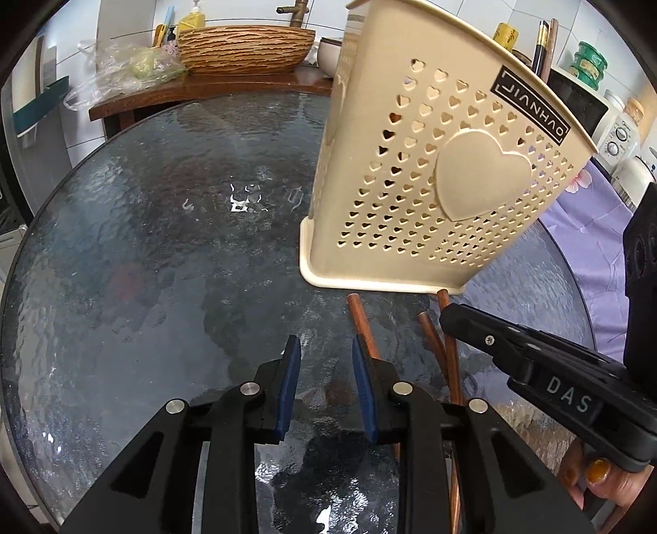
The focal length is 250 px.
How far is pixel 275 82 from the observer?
1.421ft

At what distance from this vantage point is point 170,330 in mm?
121

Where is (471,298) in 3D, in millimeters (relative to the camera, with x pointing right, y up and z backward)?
(121, -19, -188)

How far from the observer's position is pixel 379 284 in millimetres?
163

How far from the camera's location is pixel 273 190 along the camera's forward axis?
20.7 centimetres

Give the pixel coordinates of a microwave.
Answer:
(583,107)

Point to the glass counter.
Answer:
(164, 255)

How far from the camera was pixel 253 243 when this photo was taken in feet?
0.555

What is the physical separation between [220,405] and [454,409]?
0.075m

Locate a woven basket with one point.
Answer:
(246, 49)

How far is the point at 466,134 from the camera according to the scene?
2.88 inches

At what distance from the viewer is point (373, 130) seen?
0.249ft

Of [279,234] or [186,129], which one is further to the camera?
[186,129]

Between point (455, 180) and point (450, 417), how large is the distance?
9.2 cm

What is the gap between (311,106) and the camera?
37.1 centimetres

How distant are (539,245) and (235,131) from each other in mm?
478

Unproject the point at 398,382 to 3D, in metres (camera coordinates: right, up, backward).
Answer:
(0.024, -0.036, -0.079)

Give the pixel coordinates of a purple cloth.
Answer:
(587, 230)

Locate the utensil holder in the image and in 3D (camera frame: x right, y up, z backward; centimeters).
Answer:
(435,181), at (4.6, 4.0, -9.4)

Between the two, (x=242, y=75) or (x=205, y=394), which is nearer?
(x=205, y=394)

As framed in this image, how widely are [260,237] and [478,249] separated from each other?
14.7cm

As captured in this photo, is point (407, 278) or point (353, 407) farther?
point (407, 278)
